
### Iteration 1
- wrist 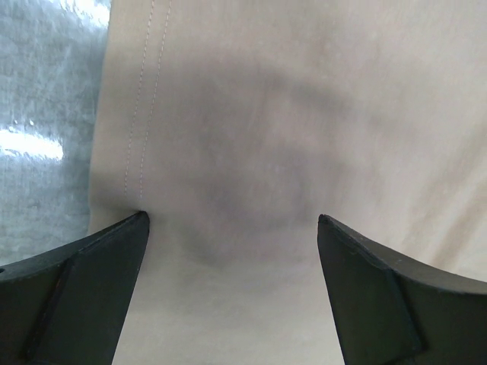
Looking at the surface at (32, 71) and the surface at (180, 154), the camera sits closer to the surface at (32, 71).
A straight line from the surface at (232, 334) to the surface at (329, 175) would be 12.8cm long.
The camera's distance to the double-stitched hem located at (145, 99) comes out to 13.4cm.
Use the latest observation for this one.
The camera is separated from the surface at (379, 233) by 21.2cm.

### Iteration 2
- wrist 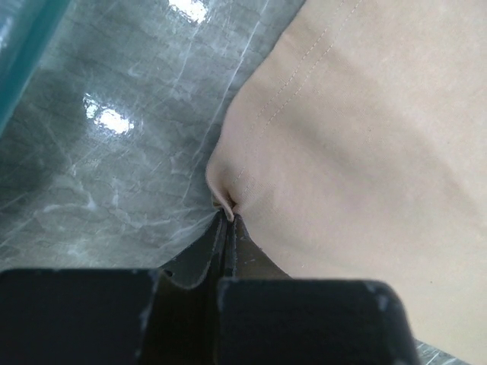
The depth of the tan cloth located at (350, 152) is 16.9cm.
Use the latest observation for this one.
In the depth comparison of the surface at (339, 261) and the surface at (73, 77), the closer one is the surface at (73, 77).

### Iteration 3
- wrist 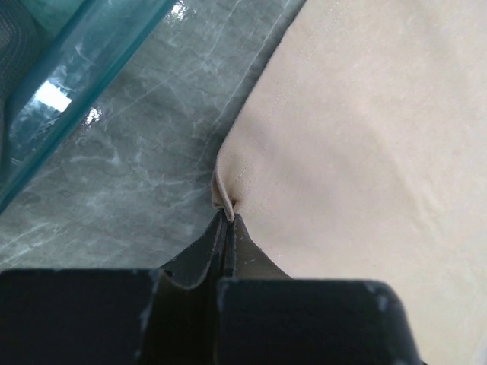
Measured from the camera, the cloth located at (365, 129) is 20.1cm away.
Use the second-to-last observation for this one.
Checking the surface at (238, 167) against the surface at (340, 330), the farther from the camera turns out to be the surface at (238, 167).
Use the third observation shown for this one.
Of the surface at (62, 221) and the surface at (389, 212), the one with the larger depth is the surface at (389, 212).

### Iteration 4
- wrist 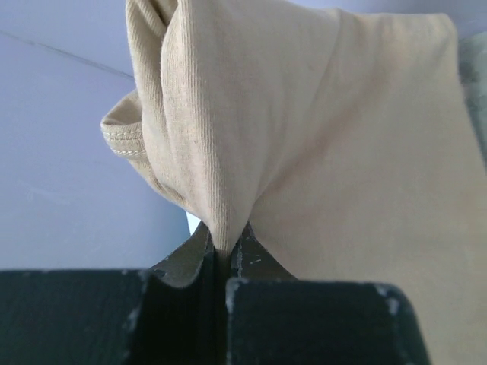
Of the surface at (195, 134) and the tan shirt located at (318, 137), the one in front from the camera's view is the surface at (195, 134).
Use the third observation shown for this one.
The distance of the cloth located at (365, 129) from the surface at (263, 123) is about 7.5cm.

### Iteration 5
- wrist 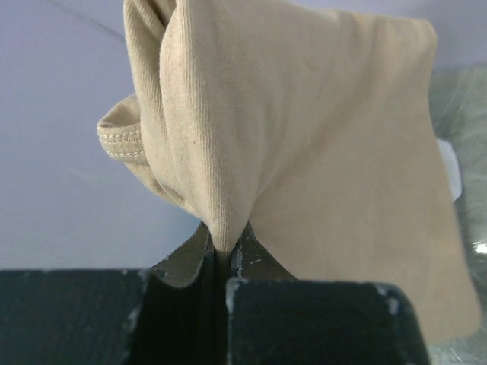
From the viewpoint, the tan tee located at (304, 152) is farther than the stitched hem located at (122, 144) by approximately 3.5cm.
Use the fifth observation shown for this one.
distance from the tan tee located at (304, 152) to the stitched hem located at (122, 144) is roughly 8.6cm
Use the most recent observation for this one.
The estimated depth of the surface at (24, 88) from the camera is 26.3cm.
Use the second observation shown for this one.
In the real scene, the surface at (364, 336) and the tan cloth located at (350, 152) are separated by 15.2cm, point to point.
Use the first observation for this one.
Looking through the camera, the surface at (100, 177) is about 13.9cm away.
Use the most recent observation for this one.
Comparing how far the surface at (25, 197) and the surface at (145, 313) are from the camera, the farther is the surface at (25, 197).
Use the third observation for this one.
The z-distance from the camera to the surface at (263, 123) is 17.7cm.
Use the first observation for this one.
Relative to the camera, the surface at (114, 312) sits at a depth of 11.3cm.
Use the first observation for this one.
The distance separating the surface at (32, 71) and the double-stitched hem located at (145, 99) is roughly 4.4cm.
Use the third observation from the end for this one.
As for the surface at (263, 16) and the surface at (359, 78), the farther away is the surface at (359, 78).
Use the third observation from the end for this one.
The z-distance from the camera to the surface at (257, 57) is 16.4cm.
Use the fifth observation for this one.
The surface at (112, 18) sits 28.5cm from the camera.
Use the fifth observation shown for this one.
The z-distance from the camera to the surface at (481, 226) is 24.4cm.
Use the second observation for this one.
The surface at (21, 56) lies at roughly 11.8cm from the camera.
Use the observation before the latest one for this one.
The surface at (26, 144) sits 30.4cm from the camera.
